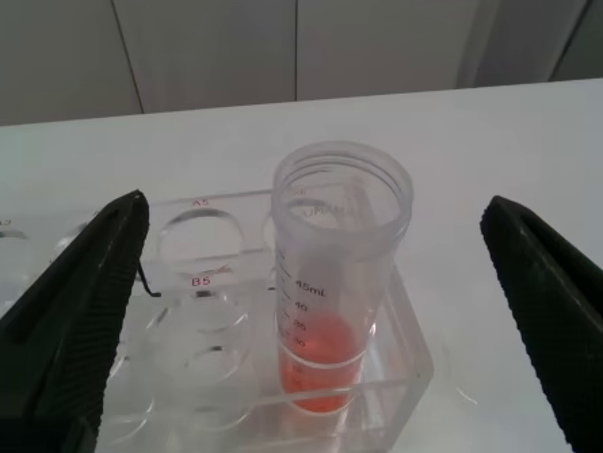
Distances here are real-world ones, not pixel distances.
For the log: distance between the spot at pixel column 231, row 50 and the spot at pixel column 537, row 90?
32.2 inches or so.
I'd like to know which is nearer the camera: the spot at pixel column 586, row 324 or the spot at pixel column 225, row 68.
The spot at pixel column 586, row 324 is nearer the lens.
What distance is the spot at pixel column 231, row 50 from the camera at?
Estimated at 40.1 inches.
